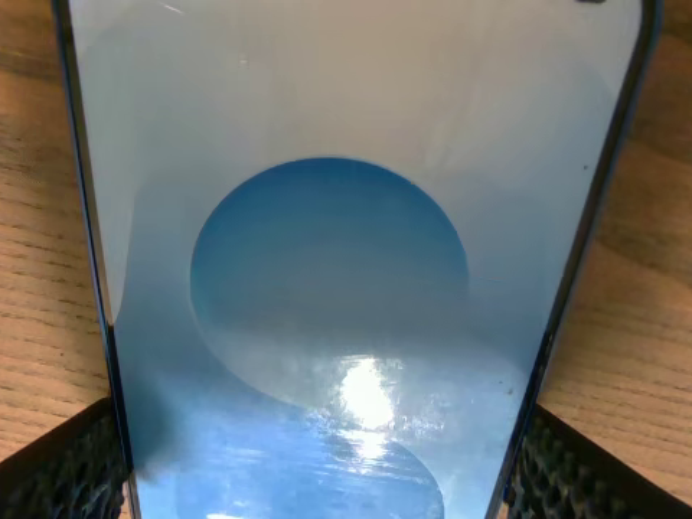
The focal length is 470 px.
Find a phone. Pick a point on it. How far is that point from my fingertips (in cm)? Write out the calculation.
Where the fingertips would meet: at (317, 426), depth ≈ 9.5 cm
Phone: at (345, 152), depth ≈ 6.7 cm
Forward = object depth - fingertip depth = 6.7 - 9.5 = -2.8 cm
Right of the fingertips ≈ 0.4 cm
Down from the fingertips ≈ -4.9 cm
Distance = √(forward² + right² + down²) = √((-2.8)² + 0.4² + (-4.9)²) = 5.7 cm
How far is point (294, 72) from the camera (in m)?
0.063
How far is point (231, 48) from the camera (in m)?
0.062
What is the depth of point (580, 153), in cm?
6.7
